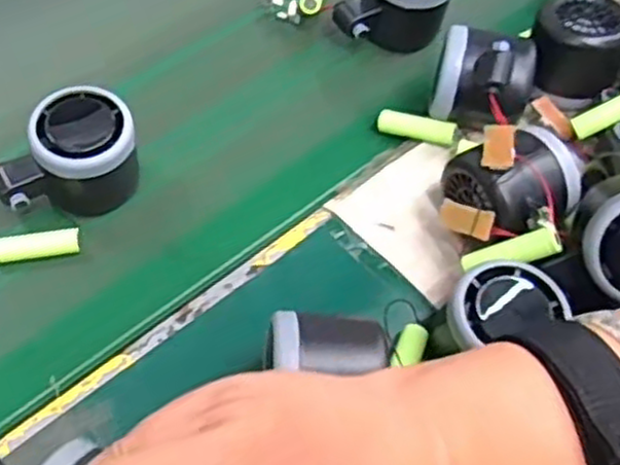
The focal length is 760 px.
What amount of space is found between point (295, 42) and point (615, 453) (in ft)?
1.292

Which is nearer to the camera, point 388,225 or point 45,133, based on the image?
point 45,133

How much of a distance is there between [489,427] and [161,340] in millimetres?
229

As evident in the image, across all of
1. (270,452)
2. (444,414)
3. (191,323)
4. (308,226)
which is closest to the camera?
(270,452)

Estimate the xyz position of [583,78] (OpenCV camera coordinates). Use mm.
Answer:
(169, -95, 485)

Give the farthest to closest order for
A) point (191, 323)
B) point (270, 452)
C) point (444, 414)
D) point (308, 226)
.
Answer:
point (308, 226), point (191, 323), point (444, 414), point (270, 452)

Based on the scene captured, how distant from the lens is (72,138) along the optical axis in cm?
41.2

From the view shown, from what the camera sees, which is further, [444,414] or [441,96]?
[441,96]

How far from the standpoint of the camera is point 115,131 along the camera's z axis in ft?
1.378

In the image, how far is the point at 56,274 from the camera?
16.74 inches

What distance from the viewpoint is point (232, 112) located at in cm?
51.5

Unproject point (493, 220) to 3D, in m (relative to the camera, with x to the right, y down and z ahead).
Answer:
(0.096, -0.006, 0.406)

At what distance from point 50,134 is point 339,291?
0.599 feet

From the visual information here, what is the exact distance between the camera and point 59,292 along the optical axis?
0.419m

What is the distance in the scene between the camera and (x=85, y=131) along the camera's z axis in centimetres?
41.5

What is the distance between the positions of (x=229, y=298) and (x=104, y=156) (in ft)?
0.348

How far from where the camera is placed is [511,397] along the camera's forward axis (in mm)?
222

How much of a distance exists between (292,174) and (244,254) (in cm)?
7.4

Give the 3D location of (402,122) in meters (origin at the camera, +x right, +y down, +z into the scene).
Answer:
(0.058, -0.069, 0.486)

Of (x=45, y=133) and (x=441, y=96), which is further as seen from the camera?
(x=441, y=96)

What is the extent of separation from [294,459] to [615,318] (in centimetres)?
12.6

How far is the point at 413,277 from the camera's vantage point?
1.428ft

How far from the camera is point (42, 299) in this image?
1.365 ft
